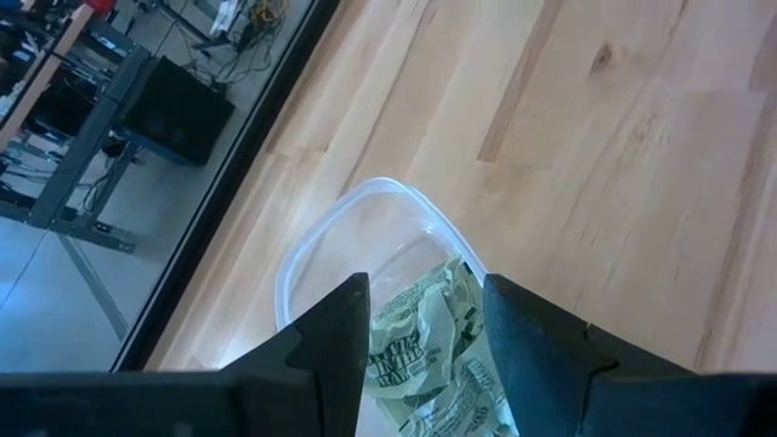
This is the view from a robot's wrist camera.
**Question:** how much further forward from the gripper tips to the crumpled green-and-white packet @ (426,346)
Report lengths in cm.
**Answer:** 2.6 cm

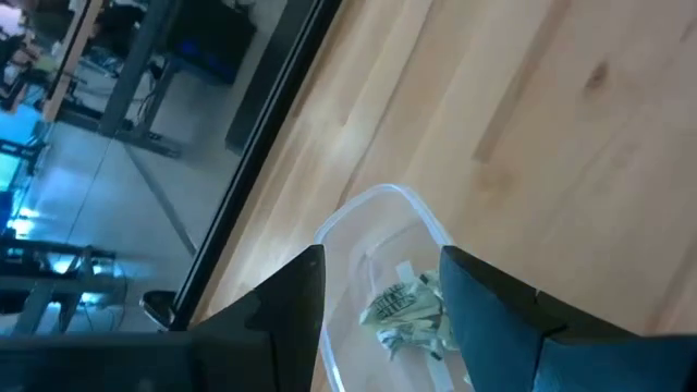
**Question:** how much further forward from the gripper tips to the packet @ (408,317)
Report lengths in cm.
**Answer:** 8.0 cm

